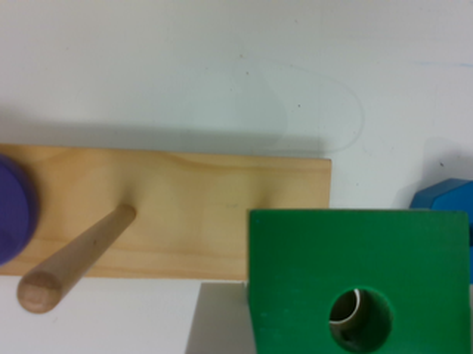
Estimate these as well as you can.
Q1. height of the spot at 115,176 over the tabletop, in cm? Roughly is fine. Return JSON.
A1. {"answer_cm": 2}

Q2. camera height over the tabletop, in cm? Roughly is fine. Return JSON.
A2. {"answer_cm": 32}

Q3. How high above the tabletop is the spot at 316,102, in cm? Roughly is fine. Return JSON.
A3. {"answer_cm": 0}

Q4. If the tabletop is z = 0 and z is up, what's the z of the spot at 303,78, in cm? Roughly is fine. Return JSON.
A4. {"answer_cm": 0}

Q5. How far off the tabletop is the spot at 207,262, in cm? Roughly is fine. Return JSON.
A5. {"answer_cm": 2}

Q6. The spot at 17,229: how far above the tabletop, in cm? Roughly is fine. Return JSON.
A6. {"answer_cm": 4}

